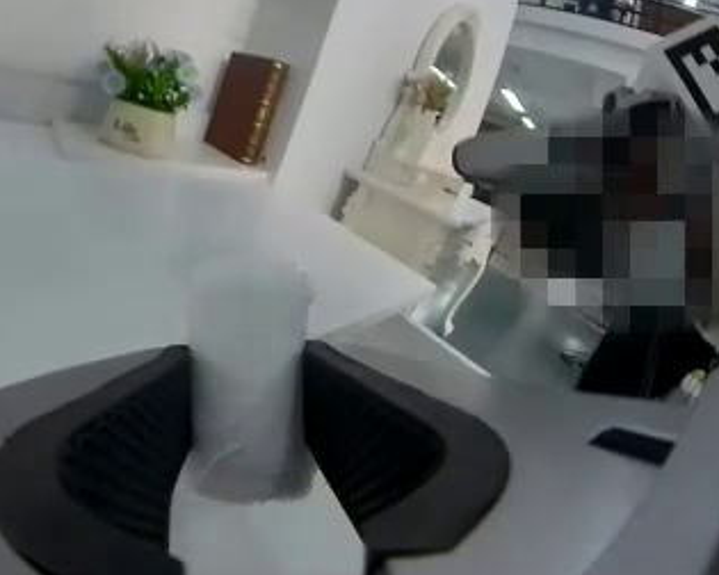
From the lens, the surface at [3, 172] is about 9.2 in away.
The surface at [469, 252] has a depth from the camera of 57.9 in.
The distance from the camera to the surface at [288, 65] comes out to 22.3 in.
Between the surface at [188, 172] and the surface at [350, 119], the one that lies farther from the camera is the surface at [350, 119].
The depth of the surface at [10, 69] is 11.3 in.
